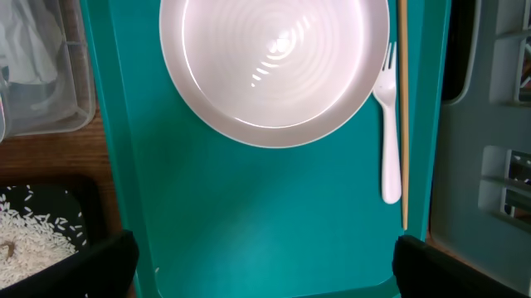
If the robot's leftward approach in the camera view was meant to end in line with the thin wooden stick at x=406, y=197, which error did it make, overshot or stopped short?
Overshot
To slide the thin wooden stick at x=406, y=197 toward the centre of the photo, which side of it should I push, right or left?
Right
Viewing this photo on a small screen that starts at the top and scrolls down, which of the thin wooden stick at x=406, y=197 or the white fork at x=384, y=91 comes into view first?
The white fork
